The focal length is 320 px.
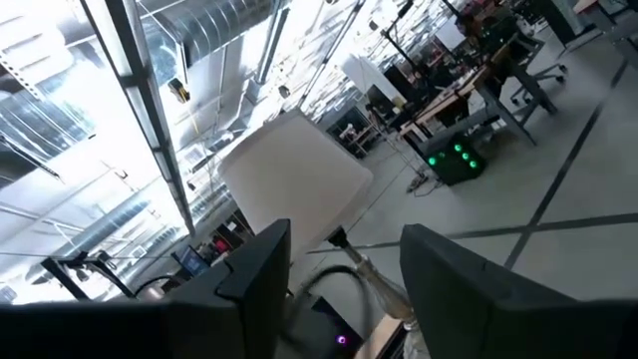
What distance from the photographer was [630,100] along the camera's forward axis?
2434mm

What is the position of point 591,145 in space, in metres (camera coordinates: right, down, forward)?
(2.011, -0.233, 2.349)

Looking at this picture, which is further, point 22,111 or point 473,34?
point 473,34

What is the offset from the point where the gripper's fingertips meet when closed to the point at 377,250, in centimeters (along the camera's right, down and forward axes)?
(70.7, 86.9, 377.9)

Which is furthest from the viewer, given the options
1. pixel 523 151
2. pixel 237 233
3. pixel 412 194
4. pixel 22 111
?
pixel 237 233

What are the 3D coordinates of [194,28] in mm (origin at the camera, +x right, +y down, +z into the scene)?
(-993, -1201, 2602)

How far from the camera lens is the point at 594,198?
1911 mm

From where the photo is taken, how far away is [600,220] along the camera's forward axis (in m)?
1.75

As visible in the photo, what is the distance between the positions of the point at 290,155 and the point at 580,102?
11.747ft

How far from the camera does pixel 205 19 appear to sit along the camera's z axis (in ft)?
8.66

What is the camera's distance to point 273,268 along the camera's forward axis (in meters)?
0.08

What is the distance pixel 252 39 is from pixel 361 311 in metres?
3.38

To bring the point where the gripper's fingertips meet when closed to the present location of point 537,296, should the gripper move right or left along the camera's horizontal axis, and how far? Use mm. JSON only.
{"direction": "right", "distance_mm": 29}

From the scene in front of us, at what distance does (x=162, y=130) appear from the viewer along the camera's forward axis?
2.61 m

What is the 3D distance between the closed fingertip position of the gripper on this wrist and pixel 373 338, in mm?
845

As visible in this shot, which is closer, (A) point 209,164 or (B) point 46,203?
(B) point 46,203

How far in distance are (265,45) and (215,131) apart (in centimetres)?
163.2

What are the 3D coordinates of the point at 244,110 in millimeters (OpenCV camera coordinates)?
(-1161, -1063, 5154)

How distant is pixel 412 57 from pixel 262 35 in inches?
76.24

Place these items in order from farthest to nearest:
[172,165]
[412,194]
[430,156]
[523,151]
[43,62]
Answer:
1. [412,194]
2. [430,156]
3. [172,165]
4. [523,151]
5. [43,62]

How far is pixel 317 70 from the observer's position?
5241 mm

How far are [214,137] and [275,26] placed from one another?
6.675 feet

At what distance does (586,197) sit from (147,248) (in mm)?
5171

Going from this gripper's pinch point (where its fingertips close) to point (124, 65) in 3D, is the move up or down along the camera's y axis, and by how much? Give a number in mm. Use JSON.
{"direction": "up", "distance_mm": 615}

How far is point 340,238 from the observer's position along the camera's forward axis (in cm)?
63.0

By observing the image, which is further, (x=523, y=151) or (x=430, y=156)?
(x=430, y=156)

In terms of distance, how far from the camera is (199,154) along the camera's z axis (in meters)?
5.05
